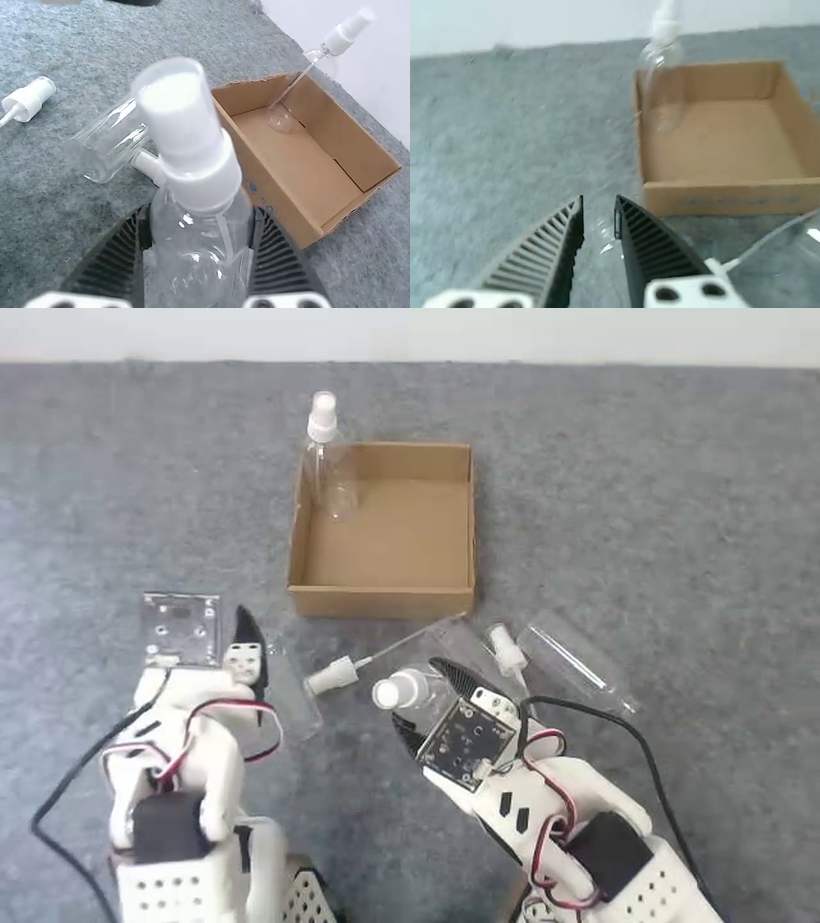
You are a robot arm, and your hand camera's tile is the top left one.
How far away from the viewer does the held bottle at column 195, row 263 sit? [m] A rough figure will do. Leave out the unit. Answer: 0.12
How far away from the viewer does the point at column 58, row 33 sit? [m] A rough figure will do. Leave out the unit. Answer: 0.32
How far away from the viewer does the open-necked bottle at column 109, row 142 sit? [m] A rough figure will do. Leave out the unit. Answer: 0.26
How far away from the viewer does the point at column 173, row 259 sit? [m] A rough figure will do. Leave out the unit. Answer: 0.12
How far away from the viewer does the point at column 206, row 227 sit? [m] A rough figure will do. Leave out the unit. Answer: 0.11
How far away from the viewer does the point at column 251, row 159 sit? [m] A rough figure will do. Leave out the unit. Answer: 0.24
